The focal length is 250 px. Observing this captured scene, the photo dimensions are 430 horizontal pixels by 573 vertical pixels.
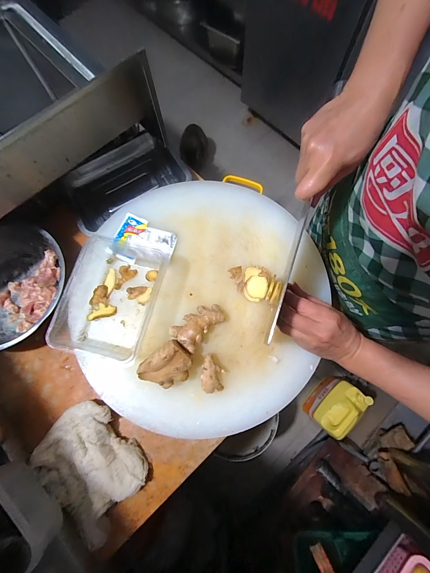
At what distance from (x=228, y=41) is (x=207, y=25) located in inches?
4.69

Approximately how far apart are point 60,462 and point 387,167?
1.921 ft

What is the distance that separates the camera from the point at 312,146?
26.1 cm

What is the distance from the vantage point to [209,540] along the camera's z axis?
743mm

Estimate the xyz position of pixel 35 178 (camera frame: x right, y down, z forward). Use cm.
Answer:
(-30.0, -18.1, 42.1)

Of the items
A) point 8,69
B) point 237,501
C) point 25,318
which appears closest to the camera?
point 25,318

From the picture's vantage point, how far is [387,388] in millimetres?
308

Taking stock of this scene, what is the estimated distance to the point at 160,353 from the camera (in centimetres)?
33.0

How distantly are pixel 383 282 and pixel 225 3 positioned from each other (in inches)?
60.27

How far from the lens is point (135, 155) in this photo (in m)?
0.558

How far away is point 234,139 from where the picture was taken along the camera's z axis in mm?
1412

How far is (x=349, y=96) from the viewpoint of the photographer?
0.258m

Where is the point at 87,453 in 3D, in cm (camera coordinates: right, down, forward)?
(-19.6, 25.6, 38.4)

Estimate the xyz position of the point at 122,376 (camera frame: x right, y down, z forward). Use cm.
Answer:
(-13.5, 13.1, 36.6)

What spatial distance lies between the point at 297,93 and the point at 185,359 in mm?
1524

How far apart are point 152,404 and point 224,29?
161.2 centimetres

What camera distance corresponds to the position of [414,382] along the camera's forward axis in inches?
11.24

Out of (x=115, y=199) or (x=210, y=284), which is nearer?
(x=210, y=284)

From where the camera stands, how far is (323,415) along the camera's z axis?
0.854 meters

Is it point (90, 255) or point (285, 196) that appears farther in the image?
point (285, 196)

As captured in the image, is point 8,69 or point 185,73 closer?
point 8,69

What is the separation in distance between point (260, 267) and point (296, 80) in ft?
4.389

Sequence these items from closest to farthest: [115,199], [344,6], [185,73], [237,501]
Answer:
[115,199] < [237,501] < [344,6] < [185,73]
